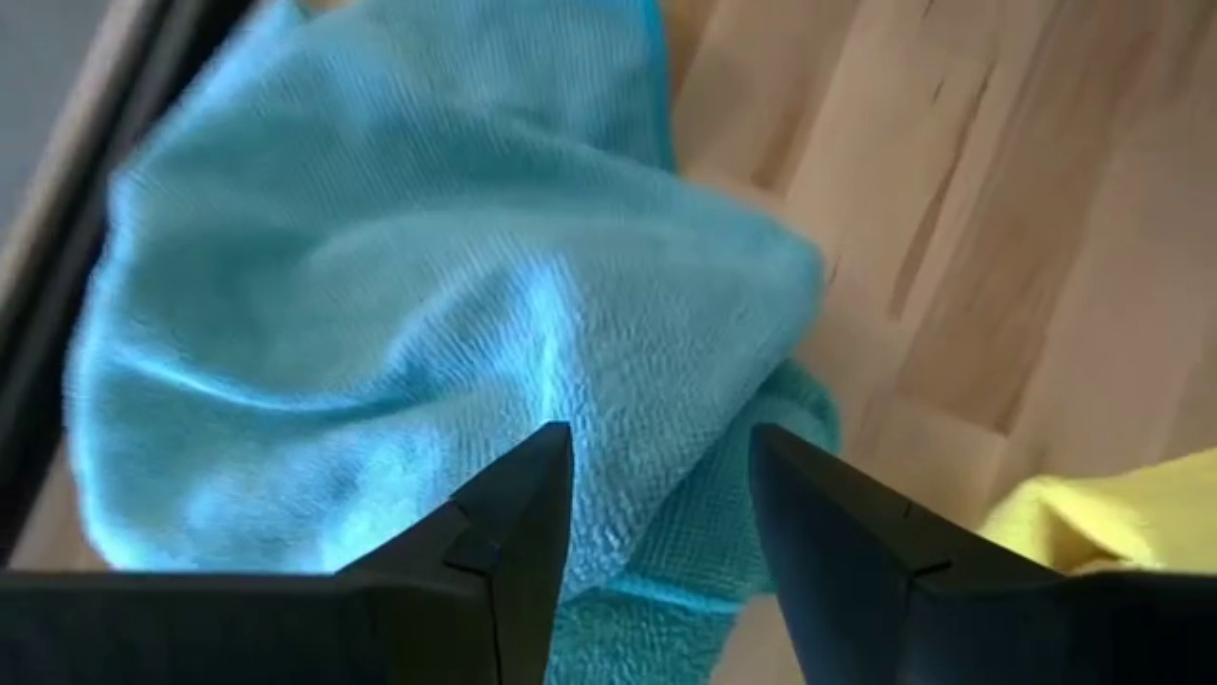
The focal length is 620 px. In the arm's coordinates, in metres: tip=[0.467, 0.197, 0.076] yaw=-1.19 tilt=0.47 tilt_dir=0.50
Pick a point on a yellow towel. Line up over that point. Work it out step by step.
Yellow towel: pixel (1134, 520)
Where the gripper would land: (668, 451)
Error right in the picture ≈ 0.101 m
Error up in the picture ≈ -0.016 m
Picture right, in the arm's axes = (cos(yaw), sin(yaw)) = (cos(-1.19), sin(-1.19)) = (0.372, -0.928)
Picture up, in the arm's axes = (-sin(yaw), cos(yaw)) = (0.928, 0.372)
Move = error right × picture right + error up × picture up = 0.101 × (0.372, -0.928) + (-0.016) × (0.928, 0.372) = (0.023, -0.100) m
Target = tip + move = (0.467, 0.197) + (0.023, -0.100) = (0.490, 0.097) m
Length of the move = √(0.023² + (-0.100)²) = 0.103 m
Lined up to begin with (within 0.02 m)? 0.103 ≥ 0.02, so no
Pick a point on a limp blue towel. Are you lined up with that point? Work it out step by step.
Limp blue towel: pixel (421, 269)
Where the gripper would land: (668, 451)
Error right in the picture ≈ -0.058 m
Error up in the picture ≈ 0.043 m
Picture right, in the arm's axes = (cos(yaw), sin(yaw)) = (cos(-1.19), sin(-1.19)) = (0.372, -0.928)
Picture up, in the arm's axes = (-sin(yaw), cos(yaw)) = (0.928, 0.372)
Move = error right × picture right + error up × picture up = -0.058 × (0.372, -0.928) + 0.043 × (0.928, 0.372) = (0.018, 0.070) m
Target = tip + move = (0.467, 0.197) + (0.018, 0.070) = (0.485, 0.267) m
Length of the move = √(0.018² + 0.070²) = 0.072 m
Lined up (within 0.02 m)? 0.072 ≥ 0.02, so no
